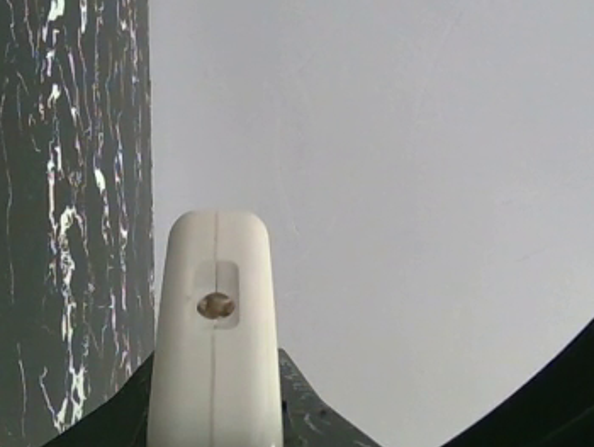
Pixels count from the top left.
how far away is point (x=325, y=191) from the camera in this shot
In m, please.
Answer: 0.735 meters
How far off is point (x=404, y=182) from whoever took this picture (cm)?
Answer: 73.7 centimeters
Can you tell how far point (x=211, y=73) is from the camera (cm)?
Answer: 72.1 centimeters
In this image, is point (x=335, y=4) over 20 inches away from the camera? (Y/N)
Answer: Y
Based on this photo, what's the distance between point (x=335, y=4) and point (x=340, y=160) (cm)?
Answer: 16.3 centimeters
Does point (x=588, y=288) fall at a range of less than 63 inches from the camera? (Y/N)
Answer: Y
